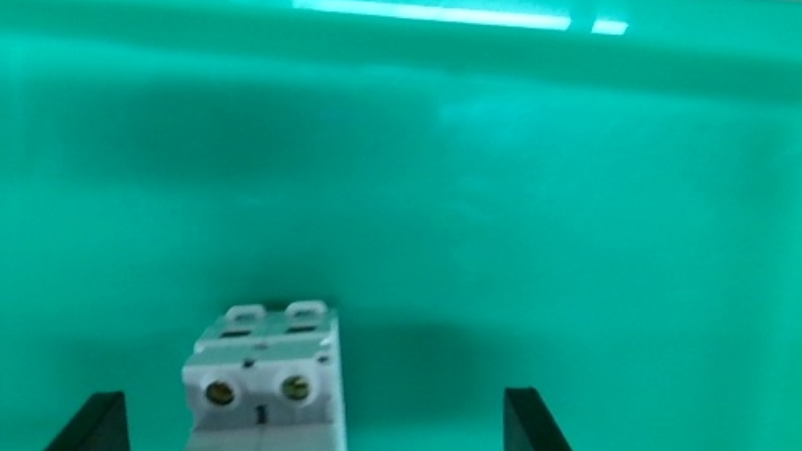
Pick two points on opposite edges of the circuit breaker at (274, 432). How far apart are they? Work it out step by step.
Real span ≈ 3.7 cm
Edges: (192, 432), (346, 432)
Span in pixels = 346 - 192 = 154 px
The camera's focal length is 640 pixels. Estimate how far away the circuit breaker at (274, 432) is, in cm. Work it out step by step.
Depth = focal length × real span / span in pixels = 640 × 3.7 / 154 = 15.4 cm
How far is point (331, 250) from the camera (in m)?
0.190
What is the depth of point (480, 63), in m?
0.177
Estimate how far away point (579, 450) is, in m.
0.197
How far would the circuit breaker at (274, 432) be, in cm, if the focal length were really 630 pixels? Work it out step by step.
Depth = focal length × real span / span in pixels = 630 × 3.7 / 154 = 15.1 cm
